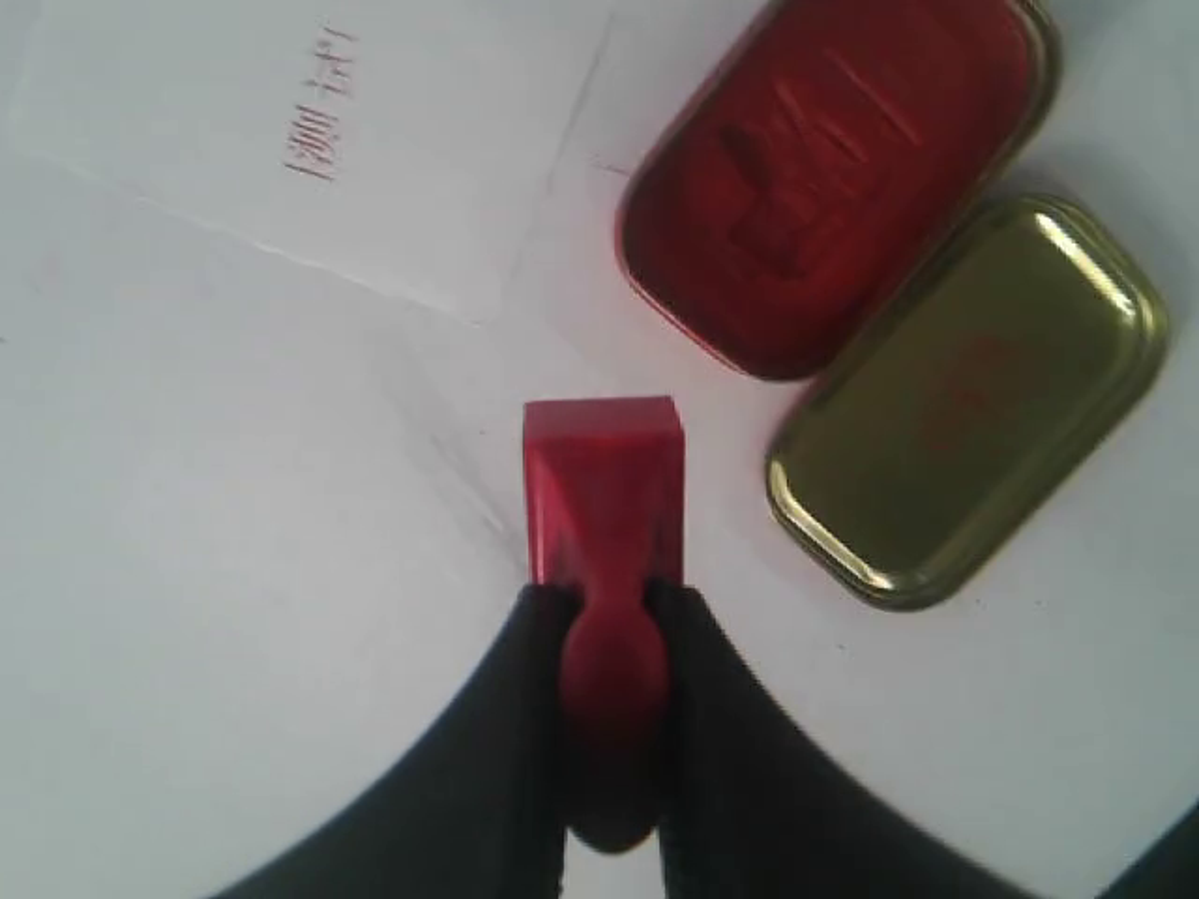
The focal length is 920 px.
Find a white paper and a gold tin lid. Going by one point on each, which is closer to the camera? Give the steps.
White paper: at (414, 113), depth ≈ 26.7 cm
Gold tin lid: at (1021, 341), depth ≈ 30.1 cm
Depths: 26.7 < 30.1
Closer to the camera: white paper
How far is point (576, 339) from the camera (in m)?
0.282
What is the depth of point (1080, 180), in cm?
29.4
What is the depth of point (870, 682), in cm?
31.5
